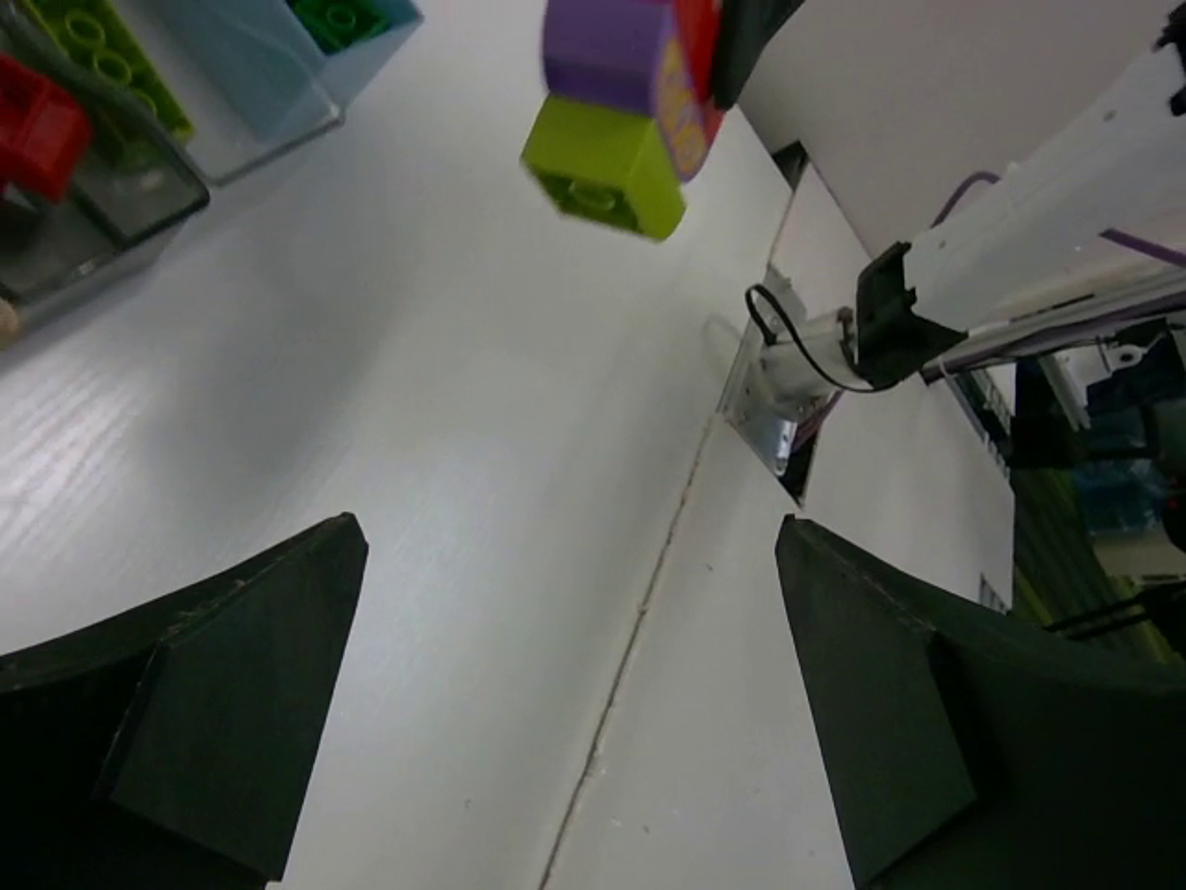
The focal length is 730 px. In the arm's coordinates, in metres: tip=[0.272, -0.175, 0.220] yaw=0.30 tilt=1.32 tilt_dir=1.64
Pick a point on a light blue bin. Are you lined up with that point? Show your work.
Light blue bin: pixel (252, 47)
Where the gripper would land if lowered straight down: (241, 630)
Offset right in the image ≈ -0.049 m
Offset up in the image ≈ 0.245 m
Image right, in the arm's axes = (cos(yaw), sin(yaw)) = (cos(0.30), sin(0.30)) = (0.955, 0.296)
Image up, in the arm's axes = (-sin(yaw), cos(yaw)) = (-0.296, 0.955)
Move = offset right × image right + offset up × image up = -0.049 × (0.955, 0.296) + 0.245 × (-0.296, 0.955) = (-0.119, 0.219) m
Target = tip + move = (0.272, -0.175) + (-0.119, 0.219) = (0.153, 0.044) m
Distance to move = √((-0.119)² + 0.219²) = 0.249 m
Lined up (within 0.02 m)? 0.249 ≥ 0.02, so no
